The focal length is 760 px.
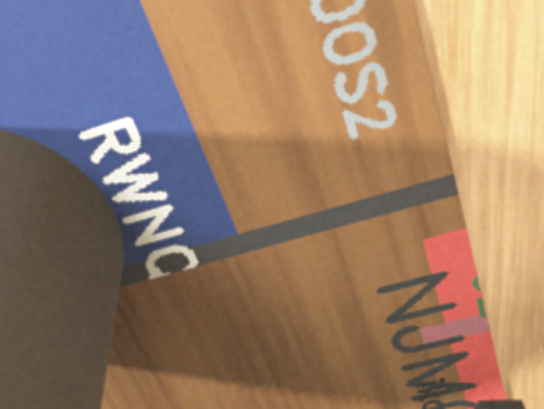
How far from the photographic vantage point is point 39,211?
15.3 cm

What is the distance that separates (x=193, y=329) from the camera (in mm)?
205

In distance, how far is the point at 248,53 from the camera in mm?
161

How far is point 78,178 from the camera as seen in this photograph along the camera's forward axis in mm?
171

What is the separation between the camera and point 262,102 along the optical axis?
0.17 metres

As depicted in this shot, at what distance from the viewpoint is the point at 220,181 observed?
0.18 meters

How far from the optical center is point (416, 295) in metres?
0.20
